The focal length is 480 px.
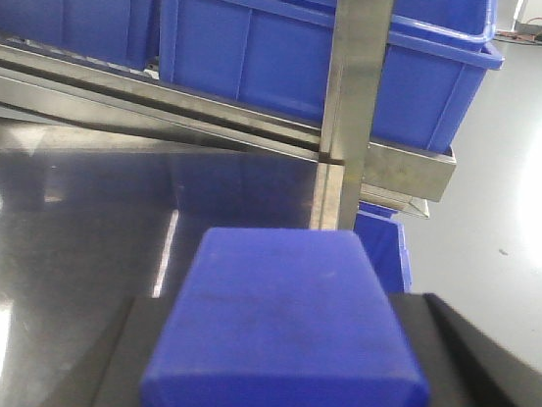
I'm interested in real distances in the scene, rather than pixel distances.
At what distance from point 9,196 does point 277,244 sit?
518 millimetres

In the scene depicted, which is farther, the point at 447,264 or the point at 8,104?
the point at 447,264

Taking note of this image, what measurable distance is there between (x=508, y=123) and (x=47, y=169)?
8.654 ft

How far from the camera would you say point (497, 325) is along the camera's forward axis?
1.415 m

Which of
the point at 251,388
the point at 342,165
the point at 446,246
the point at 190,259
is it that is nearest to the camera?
the point at 251,388

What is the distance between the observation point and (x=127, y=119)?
27.44 inches

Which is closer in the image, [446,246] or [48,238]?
[48,238]

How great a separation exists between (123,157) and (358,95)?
0.312 m

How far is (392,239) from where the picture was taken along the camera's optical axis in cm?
122.5

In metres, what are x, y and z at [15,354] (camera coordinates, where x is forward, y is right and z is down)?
(0.367, -0.189, 0.112)

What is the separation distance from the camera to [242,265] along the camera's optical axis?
3.90 inches

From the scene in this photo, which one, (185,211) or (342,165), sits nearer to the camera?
(185,211)

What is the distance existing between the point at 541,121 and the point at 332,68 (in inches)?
101.50

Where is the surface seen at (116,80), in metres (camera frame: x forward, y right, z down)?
(0.704, -0.223, -0.178)

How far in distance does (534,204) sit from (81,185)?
1899 millimetres

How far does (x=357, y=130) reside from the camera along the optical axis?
624 mm

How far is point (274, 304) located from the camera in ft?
0.283

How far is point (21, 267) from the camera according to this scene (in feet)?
1.458

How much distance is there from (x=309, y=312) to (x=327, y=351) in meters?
0.011

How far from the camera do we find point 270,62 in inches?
26.64

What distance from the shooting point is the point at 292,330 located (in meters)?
0.079

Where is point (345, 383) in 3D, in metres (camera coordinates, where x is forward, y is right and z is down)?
(0.069, 0.010, 0.025)

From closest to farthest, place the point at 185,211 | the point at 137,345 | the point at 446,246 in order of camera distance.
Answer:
the point at 137,345, the point at 185,211, the point at 446,246
